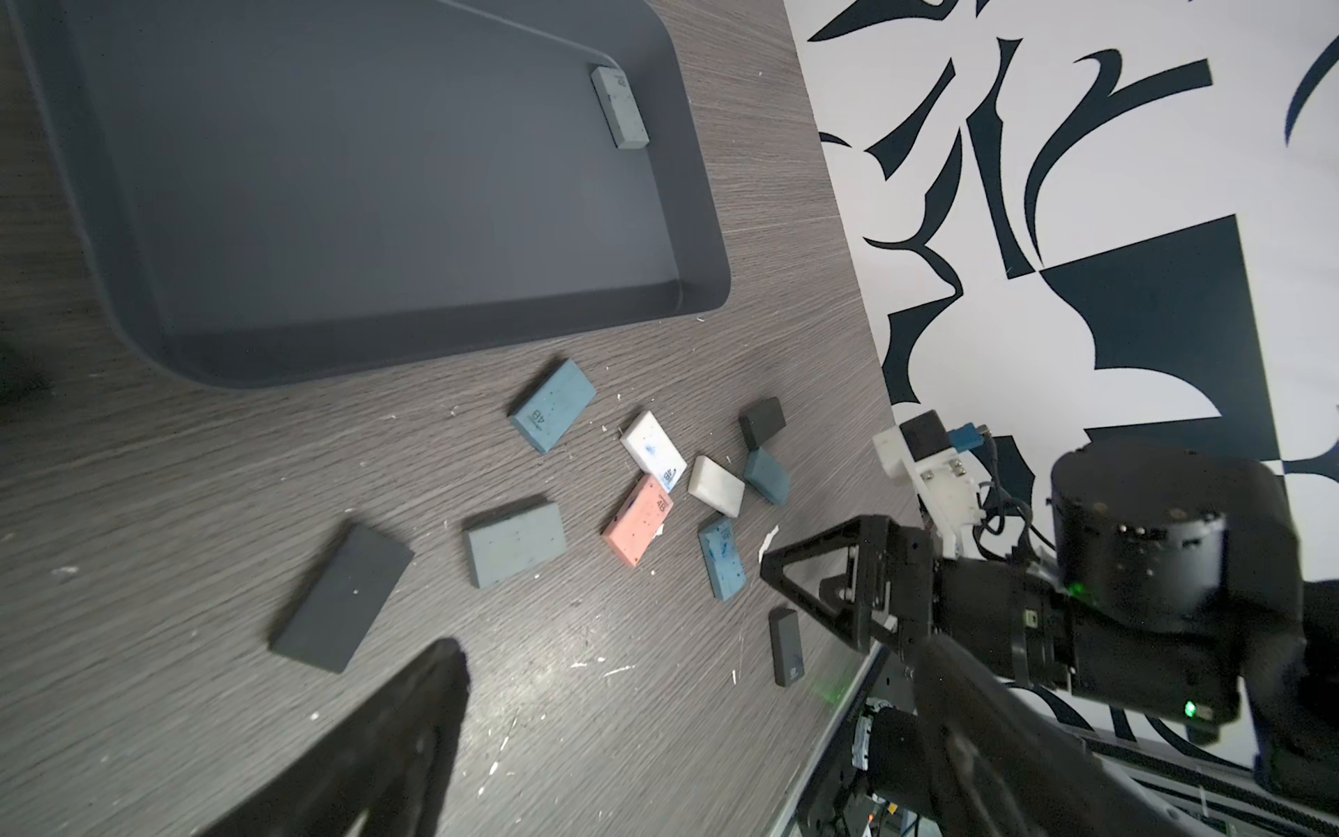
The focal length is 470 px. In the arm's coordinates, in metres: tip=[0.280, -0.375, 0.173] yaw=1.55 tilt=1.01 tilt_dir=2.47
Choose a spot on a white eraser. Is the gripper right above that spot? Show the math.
White eraser: at (713, 483)
Going straight down, the gripper lands at: (432, 600)
Gap right in the picture ≈ 0.171 m
Gap up in the picture ≈ 0.060 m
Picture right, in the arm's axes = (cos(yaw), sin(yaw)) = (cos(1.55), sin(1.55)) = (0.021, 1.000)
Picture up, in the arm's axes = (-sin(yaw), cos(yaw)) = (-1.000, 0.021)
Move = gap right × picture right + gap up × picture up = 0.171 × (0.021, 1.000) + 0.060 × (-1.000, 0.021) = (-0.056, 0.172) m
Goal = tip + move = (0.280, -0.375) + (-0.056, 0.172) = (0.224, -0.203) m
Distance to move = √((-0.056)² + 0.172²) = 0.181 m
Lined up (within 0.02 m)? 0.181 ≥ 0.02, so no
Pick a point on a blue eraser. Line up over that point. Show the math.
Blue eraser: at (565, 393)
Going straight down, the gripper lands at: (432, 600)
Gap right in the picture ≈ 0.050 m
Gap up in the picture ≈ 0.095 m
Picture right, in the arm's axes = (cos(yaw), sin(yaw)) = (cos(1.55), sin(1.55)) = (0.021, 1.000)
Picture up, in the arm's axes = (-sin(yaw), cos(yaw)) = (-1.000, 0.021)
Move = gap right × picture right + gap up × picture up = 0.050 × (0.021, 1.000) + 0.095 × (-1.000, 0.021) = (-0.094, 0.052) m
Goal = tip + move = (0.280, -0.375) + (-0.094, 0.052) = (0.186, -0.323) m
Distance to move = √((-0.094)² + 0.052²) = 0.107 m
Lined up before the move (within 0.02 m)? 0.107 ≥ 0.02, so no
